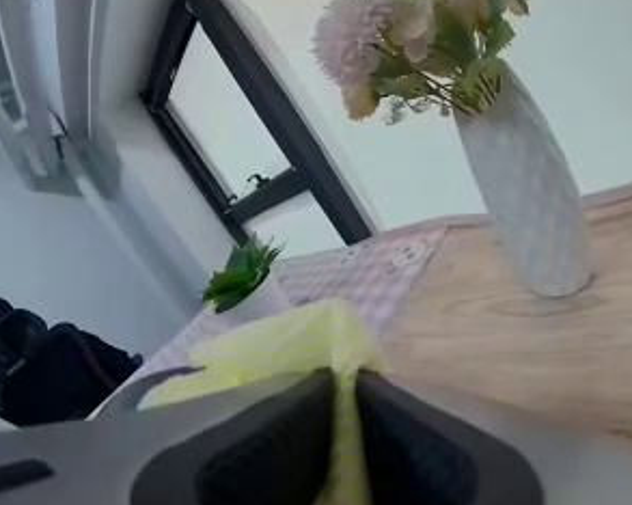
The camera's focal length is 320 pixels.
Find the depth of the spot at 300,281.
About 68.6 cm.
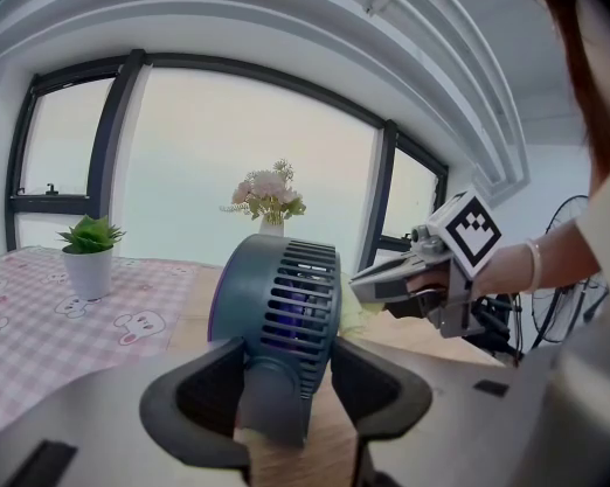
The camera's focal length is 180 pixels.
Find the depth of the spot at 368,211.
About 125.8 cm.
